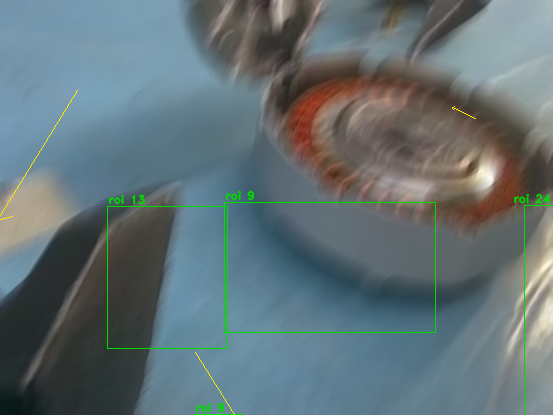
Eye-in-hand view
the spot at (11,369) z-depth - 6.2 centimetres
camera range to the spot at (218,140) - 21.0 centimetres
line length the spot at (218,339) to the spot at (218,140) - 8.3 centimetres
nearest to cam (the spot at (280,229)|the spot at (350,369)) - the spot at (350,369)
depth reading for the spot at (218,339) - 14.8 centimetres
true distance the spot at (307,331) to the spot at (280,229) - 3.8 centimetres
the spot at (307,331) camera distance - 15.4 centimetres
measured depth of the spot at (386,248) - 15.2 centimetres
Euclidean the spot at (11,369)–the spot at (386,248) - 10.5 centimetres
